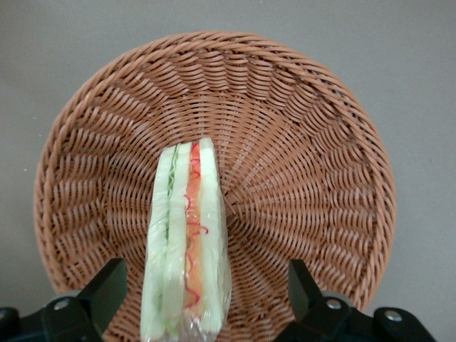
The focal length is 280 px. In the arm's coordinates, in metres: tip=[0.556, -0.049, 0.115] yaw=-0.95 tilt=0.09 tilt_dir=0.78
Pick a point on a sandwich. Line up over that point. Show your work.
Sandwich: pixel (187, 227)
Where the gripper would land: (211, 254)
Error right in the picture ~ -0.017 m
Error up in the picture ~ 0.014 m
Picture right, in the arm's axes = (cos(yaw), sin(yaw)) = (cos(-0.95), sin(-0.95)) = (0.582, -0.813)
Picture up, in the arm's axes = (-sin(yaw), cos(yaw)) = (0.813, 0.582)
Move = error right * picture right + error up * picture up = -0.017 * (0.582, -0.813) + 0.014 * (0.813, 0.582) = (0.001, 0.022) m
New position = tip + move = (0.556, -0.049) + (0.001, 0.022) = (0.557, -0.027) m
Length of the move = sqrt(0.001**2 + 0.022**2) = 0.022 m
Already lined up (within 0.02 m)? 0.022 >= 0.02, so no
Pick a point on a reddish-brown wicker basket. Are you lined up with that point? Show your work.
Reddish-brown wicker basket: pixel (299, 143)
Where the gripper would land: (211, 254)
Error right in the picture ~ 0.076 m
Error up in the picture ~ 0.072 m
Picture right, in the arm's axes = (cos(yaw), sin(yaw)) = (cos(-0.95), sin(-0.95)) = (0.582, -0.813)
Picture up, in the arm's axes = (-sin(yaw), cos(yaw)) = (0.813, 0.582)
Move = error right * picture right + error up * picture up = 0.076 * (0.582, -0.813) + 0.072 * (0.813, 0.582) = (0.103, -0.020) m
New position = tip + move = (0.556, -0.049) + (0.103, -0.020) = (0.659, -0.069) m
Length of the move = sqrt(0.103**2 + (-0.020)**2) = 0.105 m
Lined up (within 0.02 m)? 0.105 >= 0.02, so no
